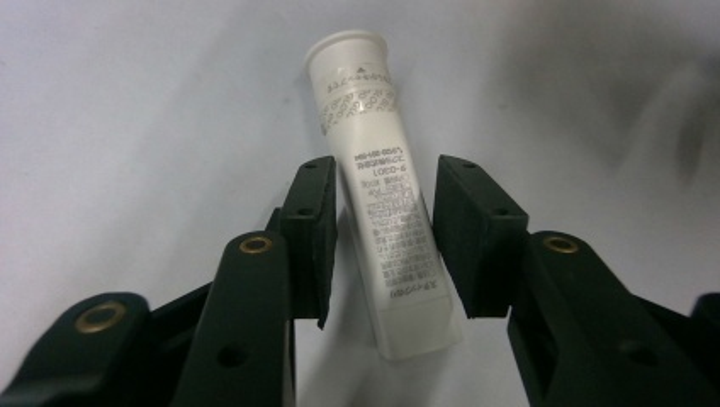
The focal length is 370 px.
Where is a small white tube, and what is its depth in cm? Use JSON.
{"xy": [416, 326], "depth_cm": 8.7}
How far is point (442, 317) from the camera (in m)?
0.09
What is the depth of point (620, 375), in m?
0.05
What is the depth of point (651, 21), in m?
0.15
